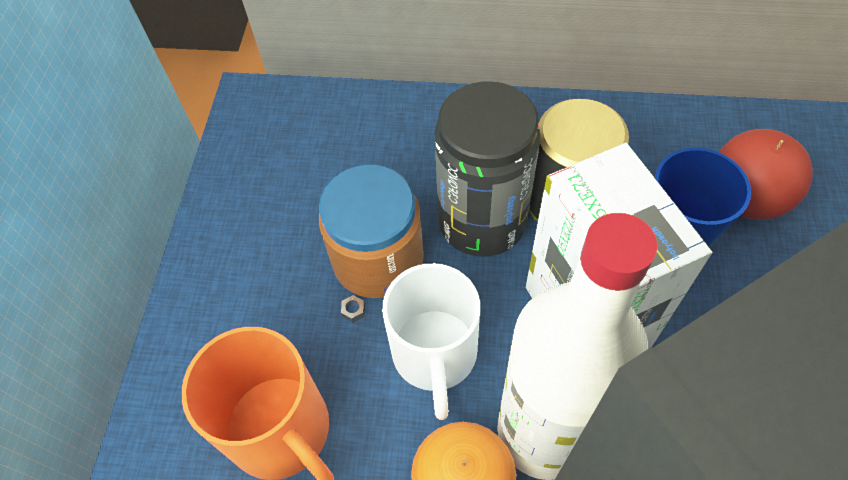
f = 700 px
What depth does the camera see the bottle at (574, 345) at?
The bottle at (574, 345) sits about 14.1 inches away.
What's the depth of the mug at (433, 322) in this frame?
23.9 inches or so.
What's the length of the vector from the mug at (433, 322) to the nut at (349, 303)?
roughly 3.0 inches
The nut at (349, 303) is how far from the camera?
Its depth is about 24.4 inches.
